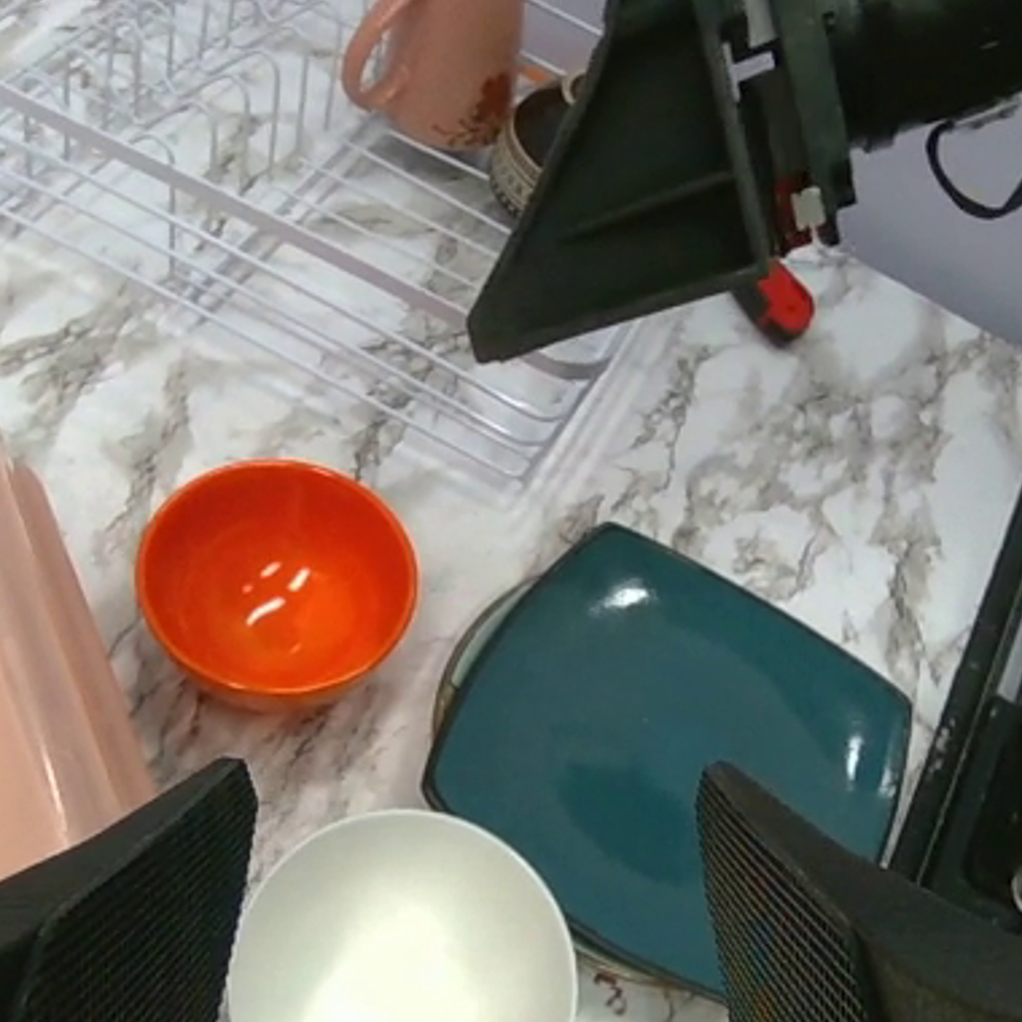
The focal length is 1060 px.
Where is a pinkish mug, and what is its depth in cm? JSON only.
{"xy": [447, 73], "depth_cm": 58.3}
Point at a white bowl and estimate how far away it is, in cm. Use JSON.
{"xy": [399, 991], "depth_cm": 40.7}
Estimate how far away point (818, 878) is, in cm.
9.9
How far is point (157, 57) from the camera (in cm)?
65.2
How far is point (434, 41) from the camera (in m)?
0.569
